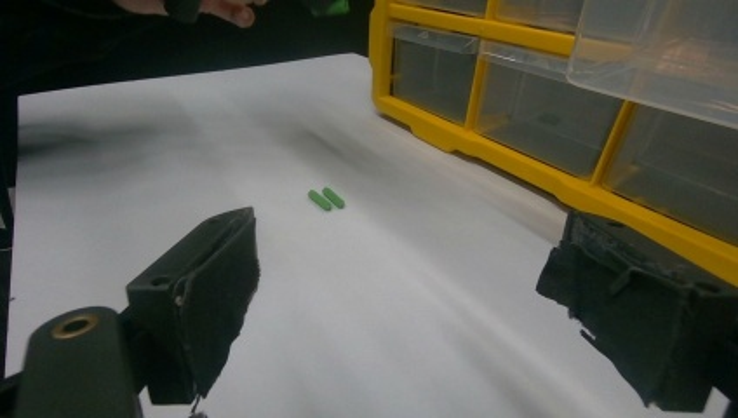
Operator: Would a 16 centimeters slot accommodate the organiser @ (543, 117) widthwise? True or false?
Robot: true
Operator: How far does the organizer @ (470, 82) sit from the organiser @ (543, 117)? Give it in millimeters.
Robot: 75 millimeters
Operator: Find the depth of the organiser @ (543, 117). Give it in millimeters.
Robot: 295 millimeters
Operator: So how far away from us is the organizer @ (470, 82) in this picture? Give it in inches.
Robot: 13.3 inches
